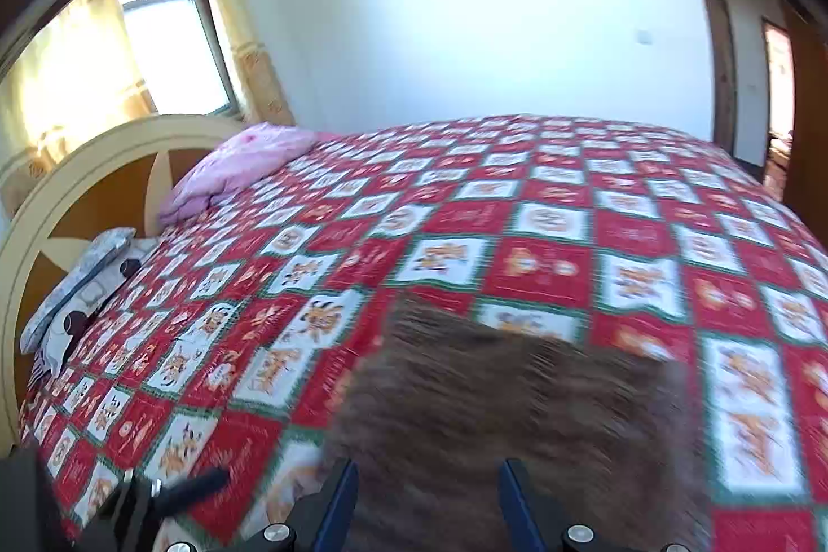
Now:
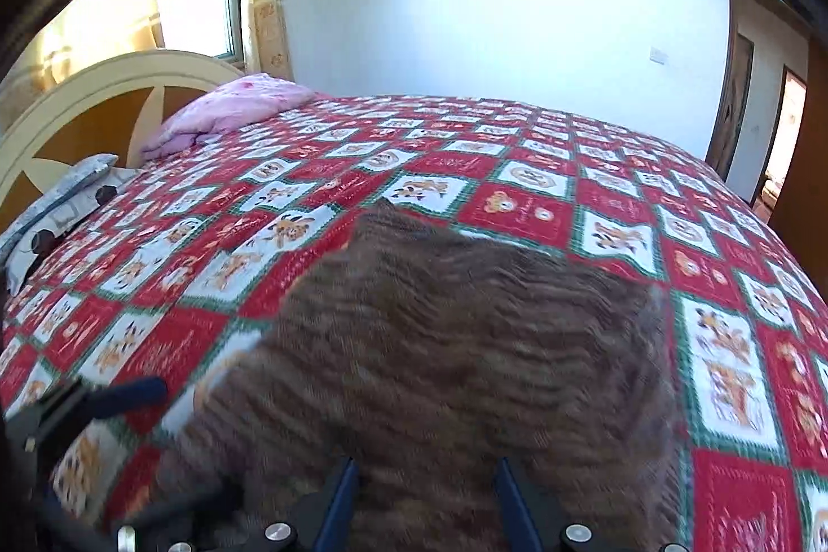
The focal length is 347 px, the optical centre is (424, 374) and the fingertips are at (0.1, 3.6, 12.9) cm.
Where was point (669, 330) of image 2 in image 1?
[690, 390]
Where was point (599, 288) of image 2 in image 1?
[622, 375]
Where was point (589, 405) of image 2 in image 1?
[607, 500]
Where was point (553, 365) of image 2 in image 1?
[576, 464]
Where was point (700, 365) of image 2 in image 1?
[723, 419]
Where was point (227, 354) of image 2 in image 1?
[288, 466]
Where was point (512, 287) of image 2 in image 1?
[539, 383]
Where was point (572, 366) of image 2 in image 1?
[593, 465]
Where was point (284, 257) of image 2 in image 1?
[322, 355]
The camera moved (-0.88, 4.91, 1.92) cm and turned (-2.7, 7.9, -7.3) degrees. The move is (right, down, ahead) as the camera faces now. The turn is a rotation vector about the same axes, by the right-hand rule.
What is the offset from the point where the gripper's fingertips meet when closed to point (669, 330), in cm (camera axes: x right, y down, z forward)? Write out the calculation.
Same point in image 1: (690, 390)
Lens distortion: too large to triangulate
Depth ≈ 18.8 cm
Right of the camera ≈ 16.3 cm
Down from the camera ≈ -3.0 cm
From the fingertips = (right, down, depth) − fingertips = (16.3, -3.0, 18.8) − (0.1, 3.6, 12.9) = (16.2, -6.6, 5.9) cm
If I closed now, would that point be between the fingertips? no
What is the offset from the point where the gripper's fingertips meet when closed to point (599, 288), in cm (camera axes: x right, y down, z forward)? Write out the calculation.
Same point in image 1: (622, 375)
Lens distortion: too large to triangulate
Depth ≈ 16.5 cm
Right of the camera ≈ 9.3 cm
Down from the camera ≈ -4.6 cm
From the fingertips = (right, down, depth) − fingertips = (9.3, -4.6, 16.5) − (0.1, 3.6, 12.9) = (9.2, -8.2, 3.6) cm
If I closed now, would that point be between the fingertips? no
